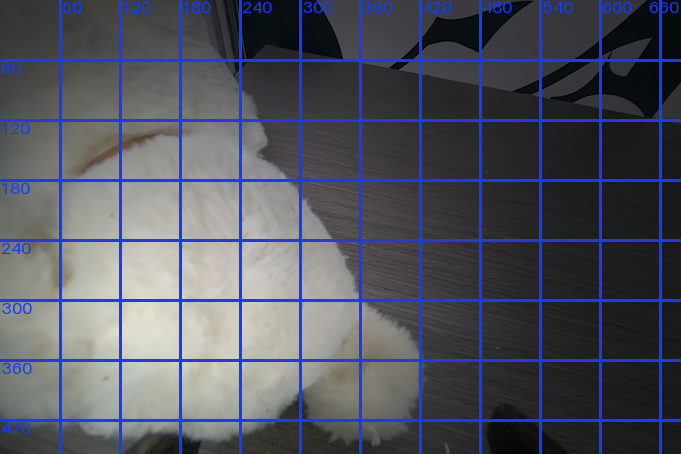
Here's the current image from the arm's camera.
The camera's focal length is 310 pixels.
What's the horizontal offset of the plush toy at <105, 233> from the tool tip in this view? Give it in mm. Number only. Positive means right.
-61

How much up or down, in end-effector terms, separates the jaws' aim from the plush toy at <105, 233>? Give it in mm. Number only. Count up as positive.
+55

